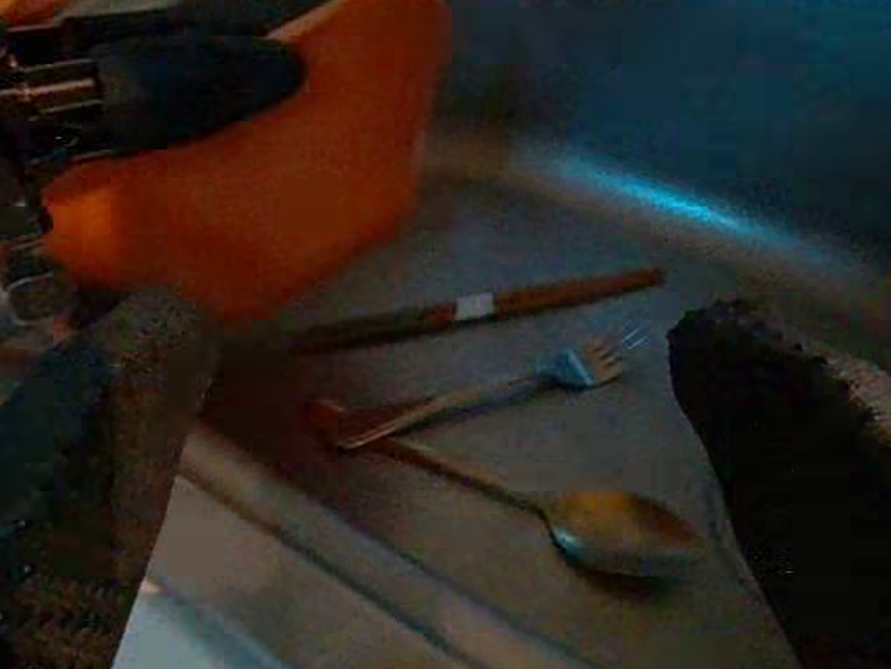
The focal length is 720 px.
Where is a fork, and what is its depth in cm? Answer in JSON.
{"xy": [594, 365], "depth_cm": 38.7}
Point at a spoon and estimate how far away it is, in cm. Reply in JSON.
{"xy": [626, 534], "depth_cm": 31.8}
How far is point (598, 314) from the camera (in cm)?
40.9
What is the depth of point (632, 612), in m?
0.302
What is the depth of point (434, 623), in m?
0.126
